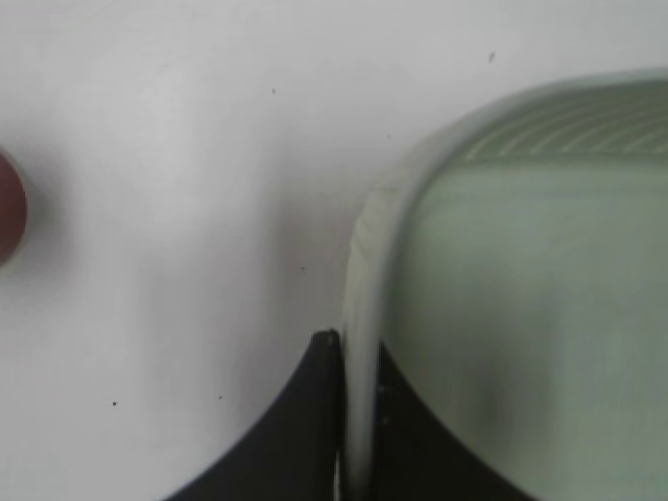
Could you work out the distance between point (x=308, y=43) and point (x=261, y=473)?
[A] 6.7 inches
[B] 1.8 inches
[C] 4.3 inches
[D] 2.8 inches
=> A
quick q: point (x=593, y=23) under 20 inches from the cam?
[A] Yes
[B] No
=> A
How much distance separates the camera from point (x=343, y=410)?
[A] 4.3 inches
[B] 1.2 inches
[C] 2.3 inches
[D] 0.6 inches
=> A
Estimate how far point (x=593, y=23) lies from point (x=87, y=269) in the physical scene.
[A] 8.8 inches
[B] 4.3 inches
[C] 2.1 inches
[D] 1.0 inches
=> A
From the camera, how far is point (x=261, y=473)?
[A] 1.3 inches
[B] 0.7 inches
[C] 2.6 inches
=> C
What distance separates point (x=395, y=428) from the camera?
[A] 3.1 inches
[B] 5.1 inches
[C] 1.9 inches
[D] 1.1 inches
=> A
Tell me if point (x=87, y=269) is beyond 10 inches from the camera.
[A] No
[B] Yes
=> A
